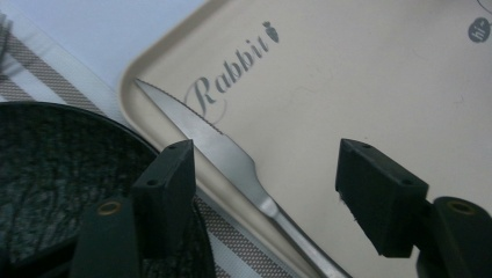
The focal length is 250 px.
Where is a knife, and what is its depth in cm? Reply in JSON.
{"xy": [224, 153], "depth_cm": 16.7}
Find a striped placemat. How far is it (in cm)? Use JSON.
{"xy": [45, 77], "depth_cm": 17.2}
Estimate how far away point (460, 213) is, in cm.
6.2
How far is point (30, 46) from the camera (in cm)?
17.7
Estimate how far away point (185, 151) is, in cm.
9.2
